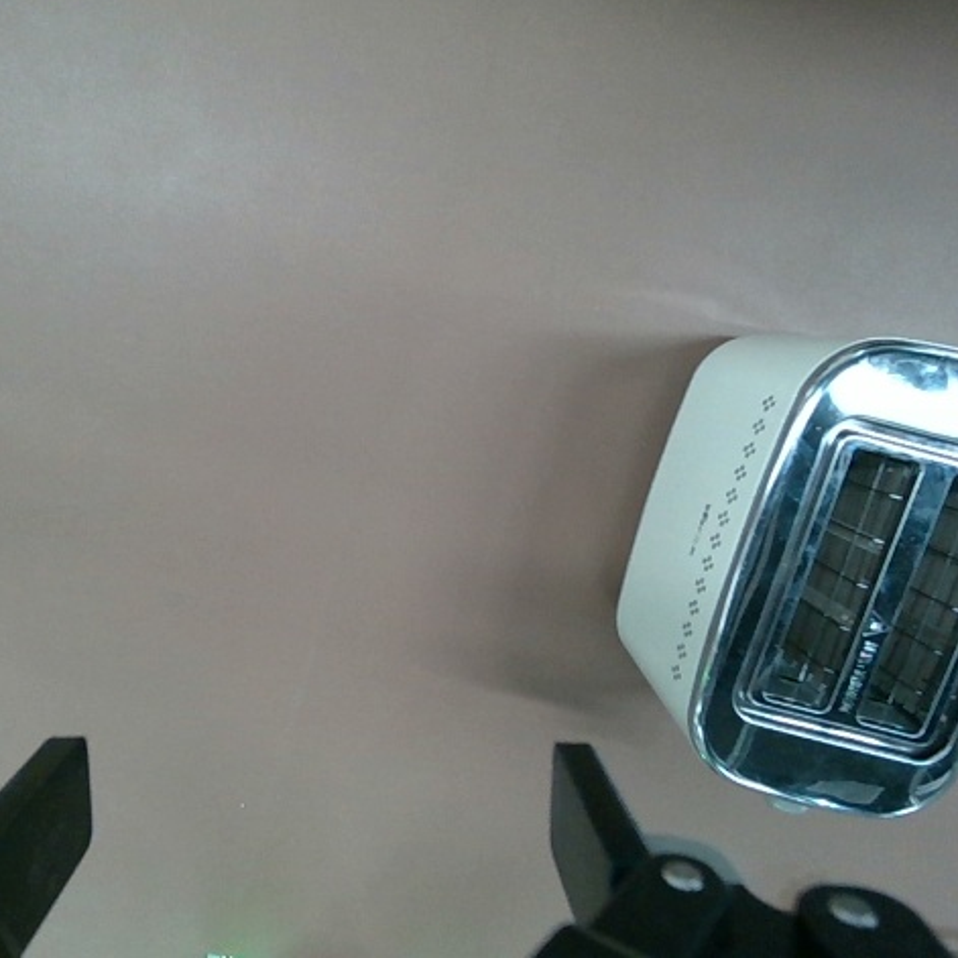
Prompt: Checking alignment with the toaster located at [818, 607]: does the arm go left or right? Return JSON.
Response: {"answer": "right"}

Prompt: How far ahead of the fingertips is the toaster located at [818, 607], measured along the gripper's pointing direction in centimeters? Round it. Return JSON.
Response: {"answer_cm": 26}

